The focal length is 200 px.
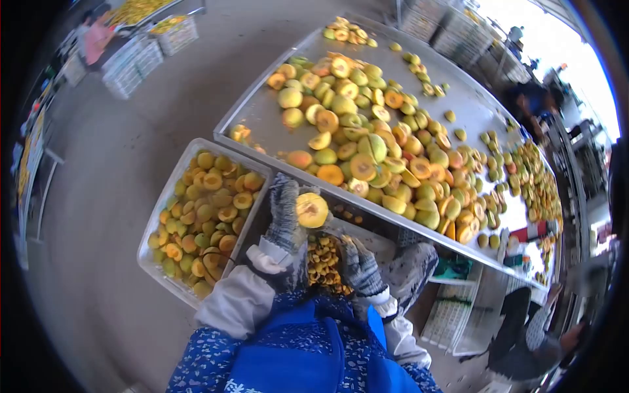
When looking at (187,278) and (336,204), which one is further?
(336,204)

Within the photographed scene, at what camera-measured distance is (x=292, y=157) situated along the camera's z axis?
0.52 meters

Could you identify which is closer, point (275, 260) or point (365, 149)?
point (275, 260)

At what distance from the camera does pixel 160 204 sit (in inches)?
22.61

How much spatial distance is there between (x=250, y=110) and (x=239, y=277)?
0.47 m

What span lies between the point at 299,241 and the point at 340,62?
1.800 ft

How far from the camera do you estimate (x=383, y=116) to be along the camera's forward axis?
59.9 cm

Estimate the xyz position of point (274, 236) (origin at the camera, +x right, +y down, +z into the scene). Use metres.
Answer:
(-0.073, 0.080, 0.331)

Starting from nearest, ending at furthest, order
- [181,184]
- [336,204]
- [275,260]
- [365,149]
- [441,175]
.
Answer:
[275,260], [365,149], [441,175], [181,184], [336,204]

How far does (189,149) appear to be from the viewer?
0.65m

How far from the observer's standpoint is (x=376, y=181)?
1.576ft

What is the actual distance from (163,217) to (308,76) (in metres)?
0.71

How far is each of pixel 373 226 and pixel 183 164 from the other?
84.4cm

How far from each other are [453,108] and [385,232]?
66.8 cm

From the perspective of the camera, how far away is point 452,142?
66.8 centimetres

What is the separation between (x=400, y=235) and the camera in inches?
35.94

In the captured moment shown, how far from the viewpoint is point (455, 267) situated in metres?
0.62

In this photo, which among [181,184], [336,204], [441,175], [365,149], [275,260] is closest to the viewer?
[275,260]

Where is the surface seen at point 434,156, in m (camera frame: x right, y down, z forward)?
(0.375, -0.105, 0.562)

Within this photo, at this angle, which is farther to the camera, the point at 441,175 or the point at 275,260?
the point at 441,175

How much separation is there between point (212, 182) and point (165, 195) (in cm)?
22.3

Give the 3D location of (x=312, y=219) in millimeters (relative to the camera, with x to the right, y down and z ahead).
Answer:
(-10, 57, 368)

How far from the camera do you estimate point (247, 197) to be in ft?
2.06
